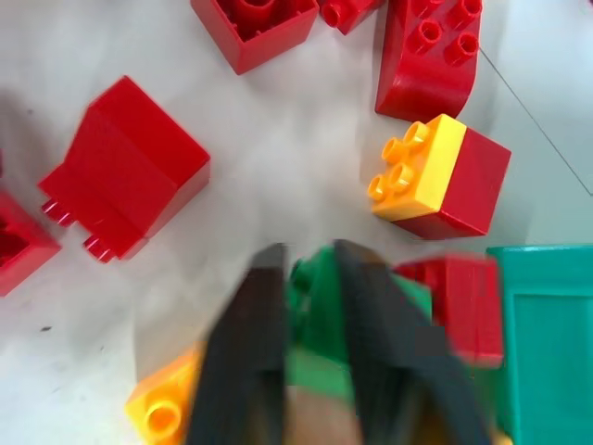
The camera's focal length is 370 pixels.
How far away from the viewer does the point at (132, 298) sit? Roughly is fine. Tell me briefly.
The depth is 12 cm.
How far away from the viewer does the green block at pixel (320, 320) sit? Roughly is fine. Tell me briefly.
The depth is 9 cm.
How far away from the viewer does the point at (516, 24) sit? Roughly is fine. Tell me briefly.
The depth is 16 cm.
How far away from the viewer does the point at (493, 148) sit? Roughly is fine. Tell me briefly.
The depth is 12 cm.
How far away from the viewer does the point at (132, 228) sit? Roughly is fine. Tell me briefly.
The depth is 11 cm.
How far away from the viewer does the point at (235, 89) sit? Roughly is fine. Tell me briefly.
The depth is 13 cm.
